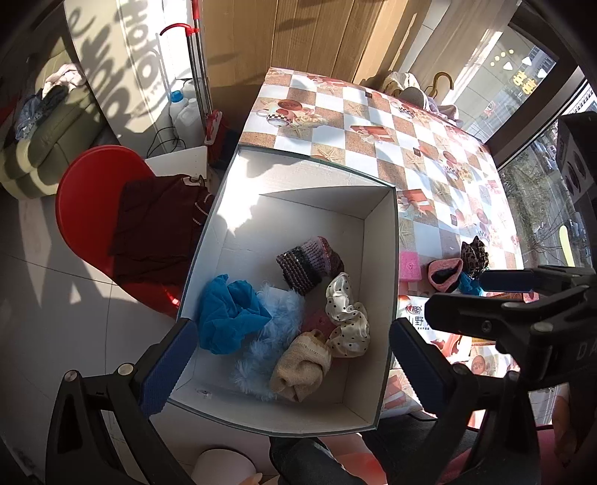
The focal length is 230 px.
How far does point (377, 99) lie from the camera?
0.477 meters

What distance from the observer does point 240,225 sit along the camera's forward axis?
320mm

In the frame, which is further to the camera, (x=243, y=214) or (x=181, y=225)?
(x=181, y=225)

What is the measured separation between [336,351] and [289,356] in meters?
0.057

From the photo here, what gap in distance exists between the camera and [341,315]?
23.3 cm

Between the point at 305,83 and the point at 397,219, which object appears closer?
the point at 397,219

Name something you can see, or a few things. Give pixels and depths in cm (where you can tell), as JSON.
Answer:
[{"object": "red stool", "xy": [90, 209]}, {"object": "white box", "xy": [379, 261], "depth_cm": 27.5}, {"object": "cream polka-dot scrunchie", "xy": [347, 321], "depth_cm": 23.5}, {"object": "dark striped knit", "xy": [310, 261], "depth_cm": 27.0}, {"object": "blue cloth", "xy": [228, 317], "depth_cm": 21.0}, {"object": "tan knit sock", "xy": [299, 369], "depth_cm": 21.0}]

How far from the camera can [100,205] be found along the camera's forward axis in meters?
0.431

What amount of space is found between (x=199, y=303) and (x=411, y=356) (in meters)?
0.208

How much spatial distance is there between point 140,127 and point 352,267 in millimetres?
1069

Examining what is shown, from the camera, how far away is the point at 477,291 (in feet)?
1.051

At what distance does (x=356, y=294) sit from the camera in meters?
0.314

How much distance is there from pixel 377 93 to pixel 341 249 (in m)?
0.487

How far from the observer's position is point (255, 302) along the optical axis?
0.232 metres

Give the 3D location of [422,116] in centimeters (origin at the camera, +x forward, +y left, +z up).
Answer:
(49.4, -37.5, 39.9)

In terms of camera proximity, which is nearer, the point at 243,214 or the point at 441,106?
the point at 243,214

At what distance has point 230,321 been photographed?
206 mm

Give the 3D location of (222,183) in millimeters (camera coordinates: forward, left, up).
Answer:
(226, 75, 75)
